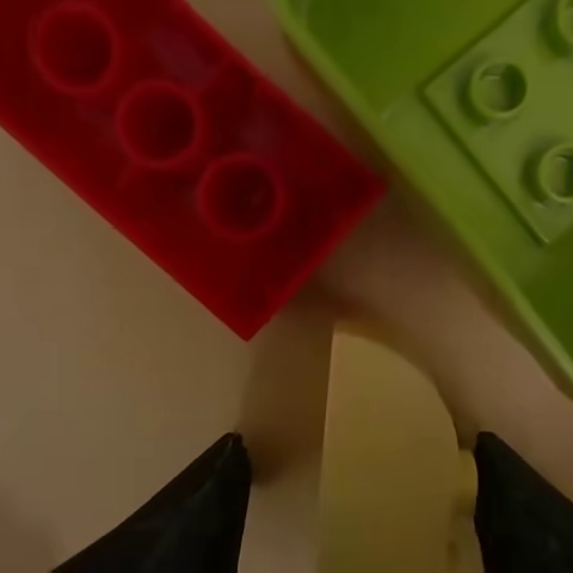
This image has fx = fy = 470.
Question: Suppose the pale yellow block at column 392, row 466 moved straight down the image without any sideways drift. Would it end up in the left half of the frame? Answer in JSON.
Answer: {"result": "no"}

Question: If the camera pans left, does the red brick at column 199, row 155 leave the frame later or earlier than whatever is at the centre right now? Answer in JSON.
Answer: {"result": "later"}

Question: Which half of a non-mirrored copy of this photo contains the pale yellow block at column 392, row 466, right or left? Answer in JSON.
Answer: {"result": "right"}

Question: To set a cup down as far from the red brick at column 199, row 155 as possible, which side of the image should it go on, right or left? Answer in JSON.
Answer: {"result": "right"}

